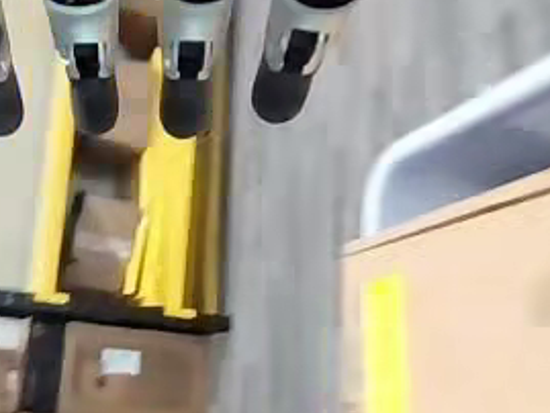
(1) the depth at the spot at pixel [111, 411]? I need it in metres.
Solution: 1.66 m
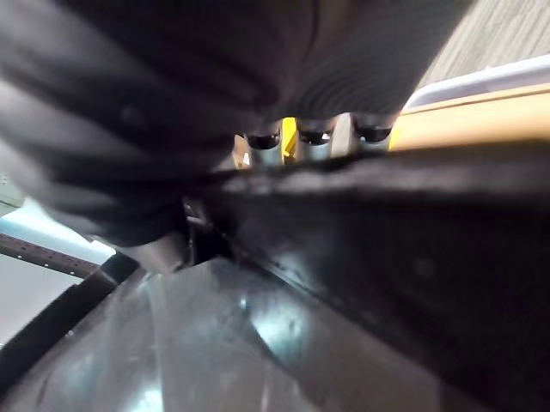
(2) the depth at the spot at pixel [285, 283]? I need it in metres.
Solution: 0.09 m
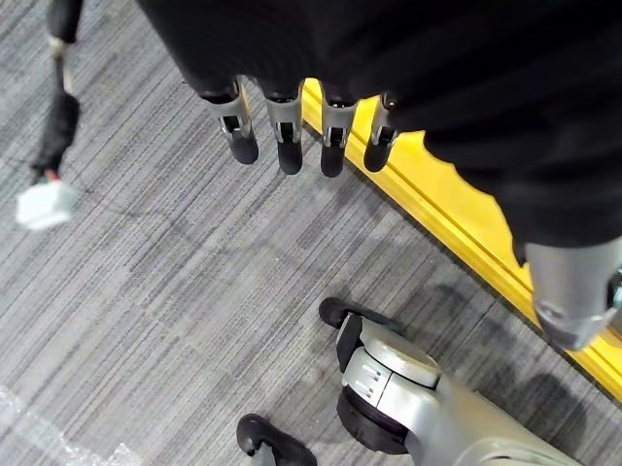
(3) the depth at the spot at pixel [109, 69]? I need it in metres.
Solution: 0.59 m
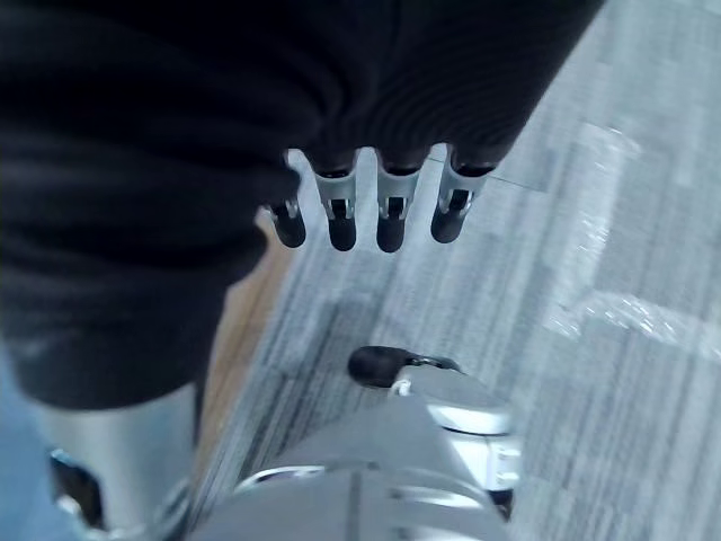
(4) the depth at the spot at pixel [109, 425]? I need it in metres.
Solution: 0.07 m
